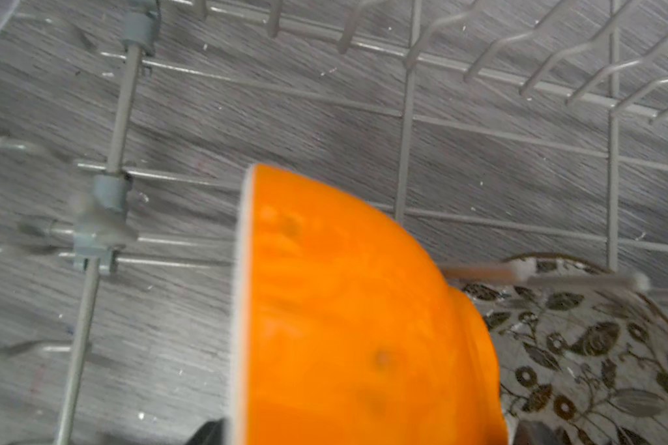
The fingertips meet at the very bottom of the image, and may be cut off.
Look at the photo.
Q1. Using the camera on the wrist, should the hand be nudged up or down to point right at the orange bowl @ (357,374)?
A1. up

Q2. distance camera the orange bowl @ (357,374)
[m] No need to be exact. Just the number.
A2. 0.07

